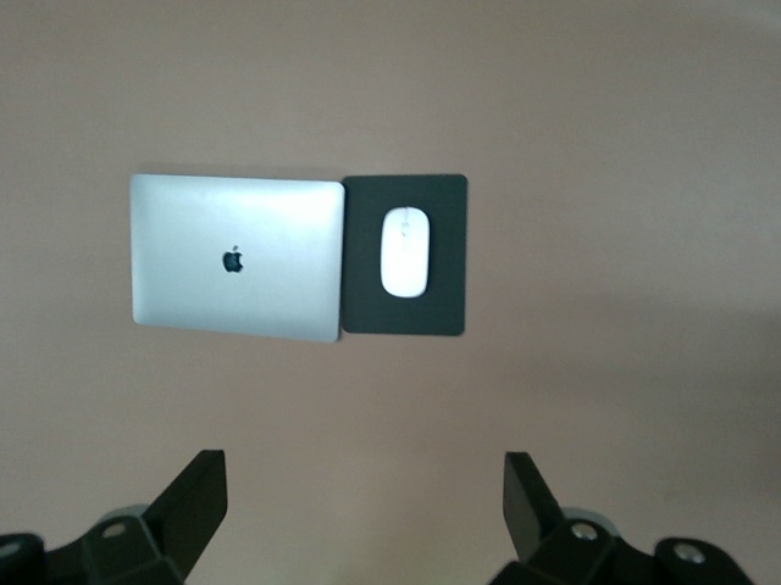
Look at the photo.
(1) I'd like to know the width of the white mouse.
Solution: 2.4 inches
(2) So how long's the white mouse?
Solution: 4.6 inches
